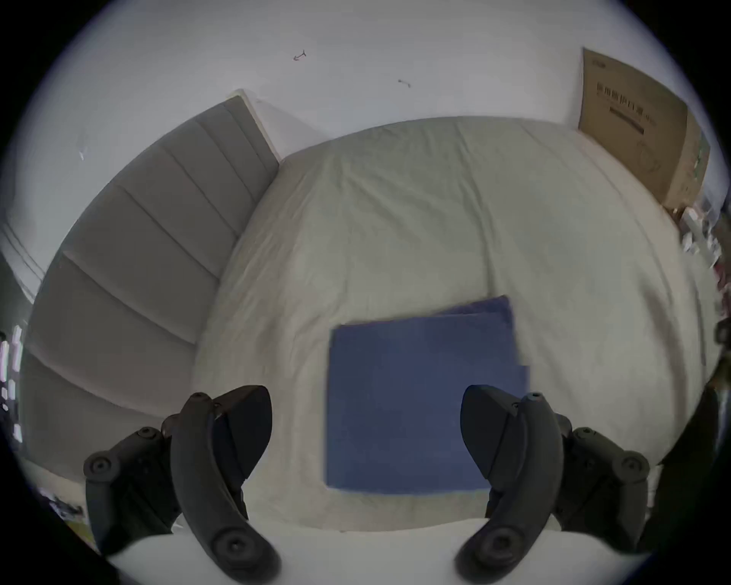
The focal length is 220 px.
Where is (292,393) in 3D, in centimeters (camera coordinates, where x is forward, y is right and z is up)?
(26.5, -9.9, -13.6)

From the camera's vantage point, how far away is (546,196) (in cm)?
33.6

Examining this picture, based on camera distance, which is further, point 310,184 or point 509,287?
point 310,184

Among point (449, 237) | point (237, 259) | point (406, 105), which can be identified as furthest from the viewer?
point (406, 105)

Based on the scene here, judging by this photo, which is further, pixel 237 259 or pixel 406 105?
pixel 406 105

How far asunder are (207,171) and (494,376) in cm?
72.3

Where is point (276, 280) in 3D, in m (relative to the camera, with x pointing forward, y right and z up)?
(0.387, -0.168, 0.024)

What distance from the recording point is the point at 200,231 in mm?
396

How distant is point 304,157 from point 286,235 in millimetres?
503

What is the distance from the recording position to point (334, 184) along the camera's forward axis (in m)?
0.523

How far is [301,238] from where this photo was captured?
435mm

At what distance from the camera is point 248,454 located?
0.064 meters

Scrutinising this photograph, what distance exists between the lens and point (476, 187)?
391 mm

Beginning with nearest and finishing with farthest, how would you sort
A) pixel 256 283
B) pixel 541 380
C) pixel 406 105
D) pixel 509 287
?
1. pixel 541 380
2. pixel 509 287
3. pixel 256 283
4. pixel 406 105

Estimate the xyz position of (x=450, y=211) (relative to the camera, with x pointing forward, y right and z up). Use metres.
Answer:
(0.368, 0.160, 0.154)

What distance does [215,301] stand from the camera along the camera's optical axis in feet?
1.366

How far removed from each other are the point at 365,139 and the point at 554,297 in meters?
0.771

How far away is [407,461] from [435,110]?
1056 mm

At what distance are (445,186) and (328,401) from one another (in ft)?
1.500

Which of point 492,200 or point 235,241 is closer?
point 492,200

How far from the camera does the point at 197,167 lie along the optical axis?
37.1cm

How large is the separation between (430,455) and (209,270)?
0.547 m

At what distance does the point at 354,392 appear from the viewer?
0.802 ft
